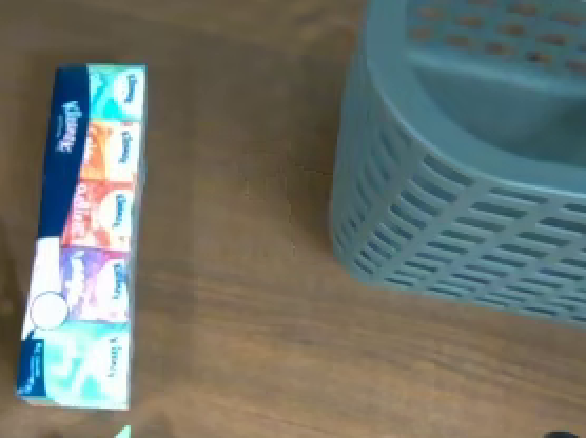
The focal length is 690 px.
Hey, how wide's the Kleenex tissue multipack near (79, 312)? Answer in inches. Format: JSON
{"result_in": 2.7}
